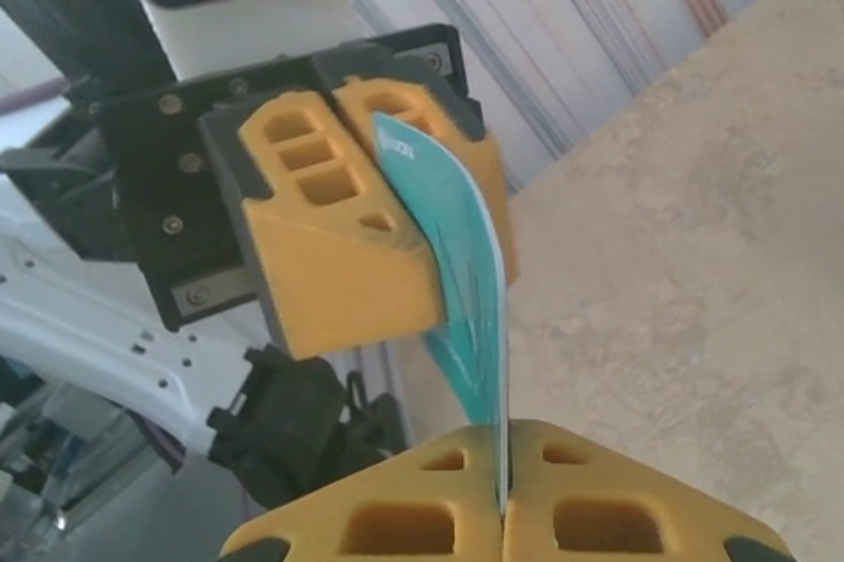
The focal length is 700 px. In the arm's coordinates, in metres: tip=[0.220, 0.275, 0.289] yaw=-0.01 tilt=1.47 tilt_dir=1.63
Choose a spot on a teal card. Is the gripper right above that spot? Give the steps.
Teal card: pixel (469, 256)
Where the gripper would land: below the image
Error right in the image ~ 0.003 m
Error up in the image ~ 0.027 m
Image right, in the arm's axes = (cos(yaw), sin(yaw)) = (cos(-0.01), sin(-0.01)) = (1.000, -0.010)
Image up, in the arm's axes = (-sin(yaw), cos(yaw)) = (0.010, 1.000)
Move = error right * image right + error up * image up = 0.003 * (1.000, -0.010) + 0.027 * (0.010, 1.000) = (0.003, 0.027) m
Goal = tip + move = (0.220, 0.275) + (0.003, 0.027) = (0.223, 0.302) m
Distance to move = sqrt(0.003**2 + 0.027**2) = 0.027 m
Lined up (within 0.02 m)? 0.027 >= 0.02, so no
